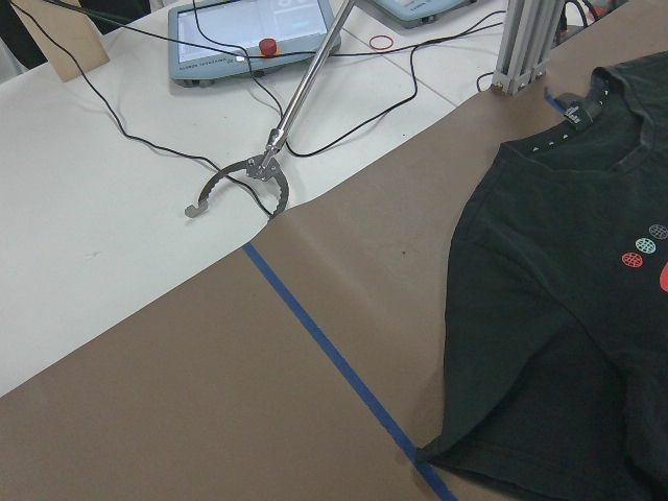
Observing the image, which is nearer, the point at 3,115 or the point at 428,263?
the point at 428,263

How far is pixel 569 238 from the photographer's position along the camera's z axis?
1.577 ft

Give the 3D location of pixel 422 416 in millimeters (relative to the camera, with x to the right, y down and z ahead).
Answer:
(73, 136, 404)

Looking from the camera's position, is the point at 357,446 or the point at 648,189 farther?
the point at 648,189

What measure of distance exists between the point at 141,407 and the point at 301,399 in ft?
0.468

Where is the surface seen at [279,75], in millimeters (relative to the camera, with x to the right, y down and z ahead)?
(-95, -304, 830)

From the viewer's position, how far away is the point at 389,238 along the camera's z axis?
0.503 m

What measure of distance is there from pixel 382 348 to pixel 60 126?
0.690 metres

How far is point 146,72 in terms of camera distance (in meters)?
0.872

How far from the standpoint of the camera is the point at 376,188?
0.540 metres

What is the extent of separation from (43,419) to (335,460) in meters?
0.264

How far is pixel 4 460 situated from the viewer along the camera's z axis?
41.4 centimetres

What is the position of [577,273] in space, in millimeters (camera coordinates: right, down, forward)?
(229, 19, 458)

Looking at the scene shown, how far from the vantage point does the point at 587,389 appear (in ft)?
1.314

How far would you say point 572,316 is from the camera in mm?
434

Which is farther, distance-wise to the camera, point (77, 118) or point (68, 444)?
point (77, 118)

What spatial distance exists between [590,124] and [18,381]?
0.723 meters

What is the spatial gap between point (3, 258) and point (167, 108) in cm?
33.9

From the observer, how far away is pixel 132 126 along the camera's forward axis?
793mm

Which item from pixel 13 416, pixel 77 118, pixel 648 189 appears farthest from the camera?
pixel 77 118

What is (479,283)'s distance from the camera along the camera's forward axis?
0.463m

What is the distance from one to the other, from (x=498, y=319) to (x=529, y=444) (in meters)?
0.108

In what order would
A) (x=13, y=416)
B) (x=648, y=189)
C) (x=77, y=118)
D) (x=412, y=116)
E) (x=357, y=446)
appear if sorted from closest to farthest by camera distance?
(x=357, y=446), (x=13, y=416), (x=648, y=189), (x=412, y=116), (x=77, y=118)
